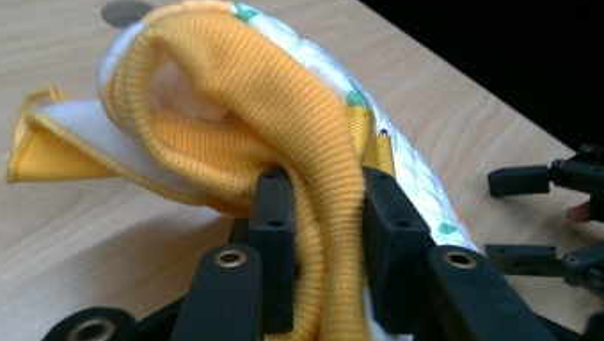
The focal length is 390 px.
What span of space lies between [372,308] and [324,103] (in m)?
0.048

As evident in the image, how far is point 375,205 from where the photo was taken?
0.084 m

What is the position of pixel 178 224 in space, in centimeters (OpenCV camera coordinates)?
(-7.3, 3.2, 22.4)

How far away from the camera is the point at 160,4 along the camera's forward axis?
1.164 ft

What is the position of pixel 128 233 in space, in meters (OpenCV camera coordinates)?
(-0.098, 0.036, 0.212)

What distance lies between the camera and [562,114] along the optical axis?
2.216 ft

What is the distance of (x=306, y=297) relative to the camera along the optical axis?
0.289 feet

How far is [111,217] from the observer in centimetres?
21.5

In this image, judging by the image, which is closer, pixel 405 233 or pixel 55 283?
pixel 405 233

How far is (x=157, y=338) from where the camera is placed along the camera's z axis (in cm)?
6.3

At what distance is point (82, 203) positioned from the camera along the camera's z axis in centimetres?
21.5

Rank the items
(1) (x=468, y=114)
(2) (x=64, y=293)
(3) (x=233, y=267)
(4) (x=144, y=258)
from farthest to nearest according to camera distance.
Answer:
(1) (x=468, y=114) > (4) (x=144, y=258) > (2) (x=64, y=293) > (3) (x=233, y=267)

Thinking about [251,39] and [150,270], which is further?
[150,270]

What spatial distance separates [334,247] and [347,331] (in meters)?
0.018

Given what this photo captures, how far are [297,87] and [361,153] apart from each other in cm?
2.5

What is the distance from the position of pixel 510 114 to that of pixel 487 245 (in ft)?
0.640

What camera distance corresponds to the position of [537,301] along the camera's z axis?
0.259 meters

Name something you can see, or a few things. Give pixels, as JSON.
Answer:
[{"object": "cloth", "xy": [199, 96]}]
